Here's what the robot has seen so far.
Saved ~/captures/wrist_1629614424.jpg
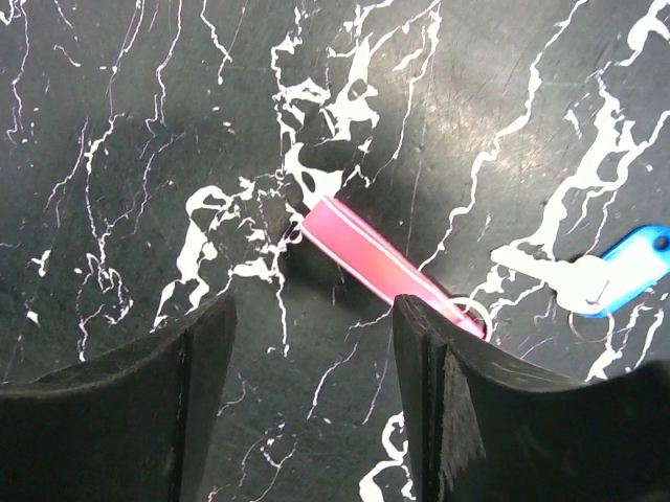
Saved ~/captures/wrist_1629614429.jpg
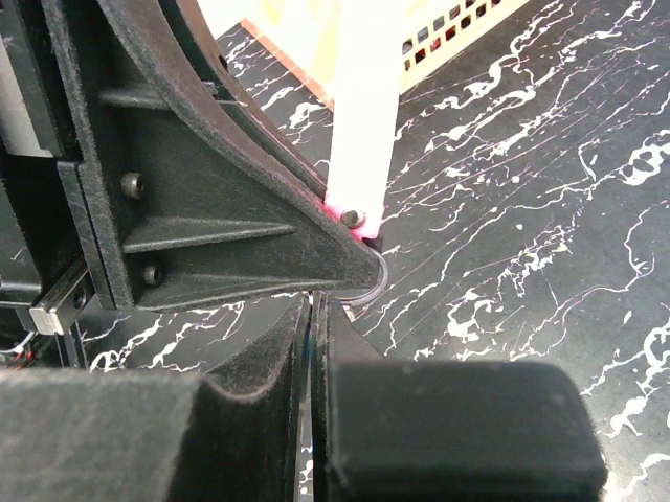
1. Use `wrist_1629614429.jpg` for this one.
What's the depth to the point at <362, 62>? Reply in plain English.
Roughly 12.7 centimeters from the viewpoint.
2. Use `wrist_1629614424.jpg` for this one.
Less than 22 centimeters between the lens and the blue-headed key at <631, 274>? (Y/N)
Y
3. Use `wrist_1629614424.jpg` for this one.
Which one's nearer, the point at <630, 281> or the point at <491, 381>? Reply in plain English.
The point at <491, 381>.
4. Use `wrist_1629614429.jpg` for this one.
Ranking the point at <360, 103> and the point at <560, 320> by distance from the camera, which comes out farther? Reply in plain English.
The point at <560, 320> sits farther back.
